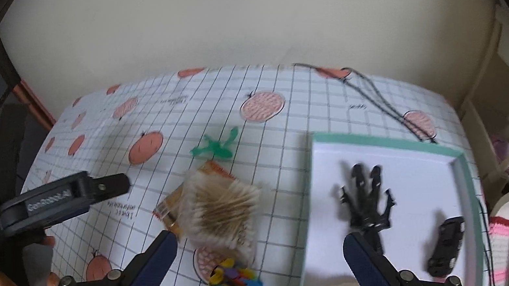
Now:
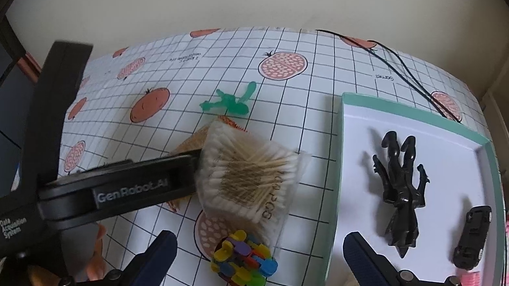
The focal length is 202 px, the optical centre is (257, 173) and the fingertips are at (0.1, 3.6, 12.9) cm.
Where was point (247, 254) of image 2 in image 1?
[235, 277]
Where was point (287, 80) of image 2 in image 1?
[266, 121]
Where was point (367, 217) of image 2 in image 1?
[337, 240]
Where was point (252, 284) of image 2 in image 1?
out of view
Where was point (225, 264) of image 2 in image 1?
out of view
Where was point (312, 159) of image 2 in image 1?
[288, 195]
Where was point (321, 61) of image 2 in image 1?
[297, 98]
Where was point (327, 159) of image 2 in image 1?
[302, 193]
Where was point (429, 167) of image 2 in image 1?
[398, 190]
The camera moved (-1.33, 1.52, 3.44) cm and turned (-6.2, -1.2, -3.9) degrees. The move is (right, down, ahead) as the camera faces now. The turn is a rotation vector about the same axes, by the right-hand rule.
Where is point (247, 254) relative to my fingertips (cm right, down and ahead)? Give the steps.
In image 1: (235, 277)
Lens distortion: too large to triangulate
Depth ~ 12.7 cm
Right of the camera ~ -0.7 cm
Down from the camera ~ 5.5 cm
From the fingertips = (right, down, depth) - fingertips = (-0.7, 5.5, 12.7) - (0.1, 3.6, 12.9) = (-0.8, 1.9, -0.2) cm
Between the fingers? maybe
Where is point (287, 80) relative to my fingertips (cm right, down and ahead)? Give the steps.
In image 1: (266, 121)
Lens distortion: too large to triangulate
Depth ~ 22.8 cm
Right of the camera ~ 3.7 cm
Down from the camera ~ -11.5 cm
From the fingertips = (right, down, depth) - fingertips = (3.7, -11.5, 22.8) - (0.1, 3.6, 12.9) = (3.6, -15.1, 9.9) cm
Between the fingers? no
